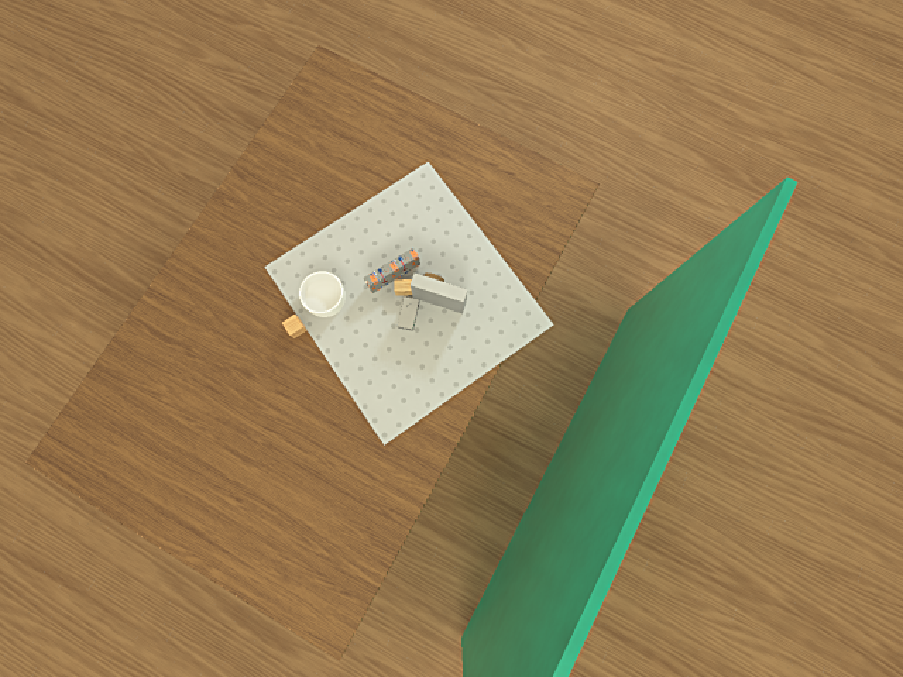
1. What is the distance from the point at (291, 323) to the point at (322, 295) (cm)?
9.3 cm
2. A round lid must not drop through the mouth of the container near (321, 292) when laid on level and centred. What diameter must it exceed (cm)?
8.6 cm
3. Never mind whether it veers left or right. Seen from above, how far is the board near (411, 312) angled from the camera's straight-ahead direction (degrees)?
12°
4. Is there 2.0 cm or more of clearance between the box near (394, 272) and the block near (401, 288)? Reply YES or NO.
NO
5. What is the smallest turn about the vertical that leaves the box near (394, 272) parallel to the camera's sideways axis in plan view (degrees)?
33°
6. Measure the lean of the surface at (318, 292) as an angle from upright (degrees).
90°
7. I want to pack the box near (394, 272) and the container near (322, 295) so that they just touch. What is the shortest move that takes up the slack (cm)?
4.9 cm
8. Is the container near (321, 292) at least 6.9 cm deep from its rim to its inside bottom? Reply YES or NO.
NO
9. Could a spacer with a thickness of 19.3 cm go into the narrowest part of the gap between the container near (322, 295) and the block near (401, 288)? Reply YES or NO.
NO
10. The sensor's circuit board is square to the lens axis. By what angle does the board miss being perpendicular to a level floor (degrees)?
78°
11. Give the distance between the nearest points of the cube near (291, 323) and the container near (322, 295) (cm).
2.5 cm
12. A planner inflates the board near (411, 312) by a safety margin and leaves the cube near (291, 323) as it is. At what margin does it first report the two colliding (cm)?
19.6 cm
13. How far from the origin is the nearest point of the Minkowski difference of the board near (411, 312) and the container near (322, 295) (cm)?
12.5 cm
